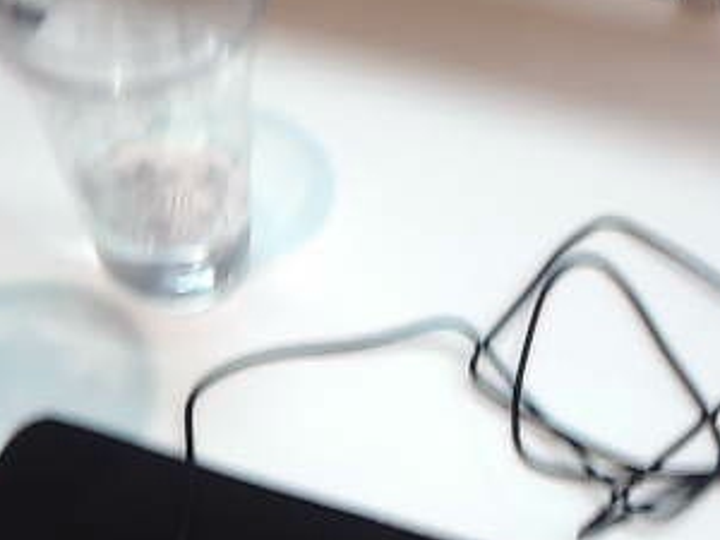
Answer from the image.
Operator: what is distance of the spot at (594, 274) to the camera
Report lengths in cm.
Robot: 47.5
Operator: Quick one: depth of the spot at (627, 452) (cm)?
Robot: 42.2
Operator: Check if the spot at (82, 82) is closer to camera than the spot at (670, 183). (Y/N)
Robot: Y
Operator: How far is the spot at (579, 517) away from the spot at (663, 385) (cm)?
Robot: 7.1
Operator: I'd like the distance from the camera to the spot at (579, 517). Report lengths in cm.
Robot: 40.4
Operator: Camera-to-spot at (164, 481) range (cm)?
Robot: 40.7
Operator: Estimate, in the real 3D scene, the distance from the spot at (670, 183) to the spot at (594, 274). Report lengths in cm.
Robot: 6.7
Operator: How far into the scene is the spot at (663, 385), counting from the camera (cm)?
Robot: 44.1
